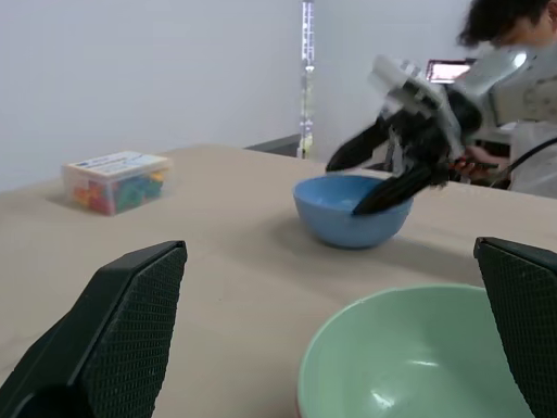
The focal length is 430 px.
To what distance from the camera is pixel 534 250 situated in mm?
85

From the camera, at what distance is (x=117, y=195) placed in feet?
1.828

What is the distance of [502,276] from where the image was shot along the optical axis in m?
0.088

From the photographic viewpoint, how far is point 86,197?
58.6 cm

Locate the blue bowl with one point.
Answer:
[350, 210]

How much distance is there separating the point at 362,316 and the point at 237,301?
153mm

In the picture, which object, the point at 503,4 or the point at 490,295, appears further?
the point at 503,4

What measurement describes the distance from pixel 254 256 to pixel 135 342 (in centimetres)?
37.5

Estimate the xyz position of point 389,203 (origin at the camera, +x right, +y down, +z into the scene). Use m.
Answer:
(0.100, -0.005, 0.384)

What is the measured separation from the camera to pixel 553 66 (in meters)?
0.320

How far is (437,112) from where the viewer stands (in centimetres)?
34.9

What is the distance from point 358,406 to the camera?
22.1cm

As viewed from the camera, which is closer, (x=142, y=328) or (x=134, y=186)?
(x=142, y=328)

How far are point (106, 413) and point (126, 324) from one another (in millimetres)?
13

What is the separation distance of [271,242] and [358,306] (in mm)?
245

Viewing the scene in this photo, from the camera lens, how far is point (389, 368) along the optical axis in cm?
23.9

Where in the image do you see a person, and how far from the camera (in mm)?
(520,3), 906 mm

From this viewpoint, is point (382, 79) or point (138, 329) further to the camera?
point (382, 79)

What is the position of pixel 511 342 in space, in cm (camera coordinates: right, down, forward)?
(4.7, 2.7, 8.3)
